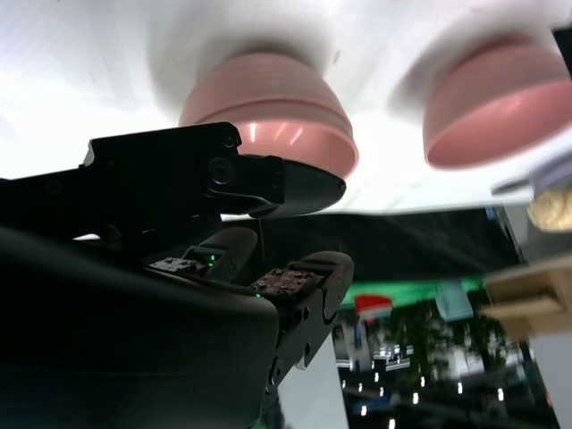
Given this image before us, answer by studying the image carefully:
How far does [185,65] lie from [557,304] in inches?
63.62

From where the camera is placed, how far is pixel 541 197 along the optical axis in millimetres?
501

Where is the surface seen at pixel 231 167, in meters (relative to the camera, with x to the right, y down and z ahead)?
(-0.015, -0.013, 0.092)

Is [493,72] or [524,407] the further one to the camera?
[524,407]

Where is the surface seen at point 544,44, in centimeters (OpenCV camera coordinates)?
(19.9, -13.4, 27.0)

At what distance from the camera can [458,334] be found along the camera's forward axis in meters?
2.620

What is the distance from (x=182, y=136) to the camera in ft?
0.273

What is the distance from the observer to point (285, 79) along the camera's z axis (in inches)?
8.65

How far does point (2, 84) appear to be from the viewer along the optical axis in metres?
0.222

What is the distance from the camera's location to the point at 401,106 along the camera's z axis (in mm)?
322

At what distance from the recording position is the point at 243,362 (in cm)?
7.9

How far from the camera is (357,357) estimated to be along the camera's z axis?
4587mm

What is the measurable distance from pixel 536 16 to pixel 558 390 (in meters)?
1.960

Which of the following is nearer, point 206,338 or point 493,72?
point 206,338

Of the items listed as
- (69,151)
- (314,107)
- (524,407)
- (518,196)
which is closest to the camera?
(314,107)

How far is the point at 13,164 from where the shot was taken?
0.306m

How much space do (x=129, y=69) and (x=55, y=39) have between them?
42mm

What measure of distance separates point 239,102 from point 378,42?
0.114 meters

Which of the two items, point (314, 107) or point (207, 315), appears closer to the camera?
point (207, 315)

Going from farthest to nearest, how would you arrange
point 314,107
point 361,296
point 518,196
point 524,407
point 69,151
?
1. point 524,407
2. point 361,296
3. point 518,196
4. point 69,151
5. point 314,107

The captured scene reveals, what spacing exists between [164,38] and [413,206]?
47.1cm

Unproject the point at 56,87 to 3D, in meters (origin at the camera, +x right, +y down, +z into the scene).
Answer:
(-0.154, -0.086, 0.232)

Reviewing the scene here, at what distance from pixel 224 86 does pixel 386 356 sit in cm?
461.1
